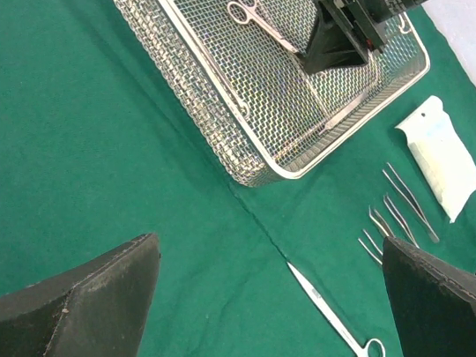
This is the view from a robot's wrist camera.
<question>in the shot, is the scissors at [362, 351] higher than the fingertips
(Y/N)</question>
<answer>N</answer>
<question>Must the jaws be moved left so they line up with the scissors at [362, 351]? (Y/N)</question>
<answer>N</answer>
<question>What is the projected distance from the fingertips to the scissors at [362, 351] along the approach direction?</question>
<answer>5.1 cm</answer>
